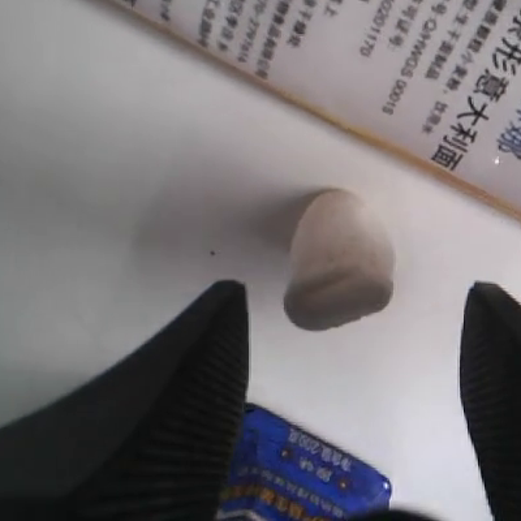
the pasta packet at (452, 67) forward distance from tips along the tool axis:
0.6 inches
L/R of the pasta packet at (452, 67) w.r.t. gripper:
Right
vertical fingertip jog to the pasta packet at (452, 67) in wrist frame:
2.1 inches up
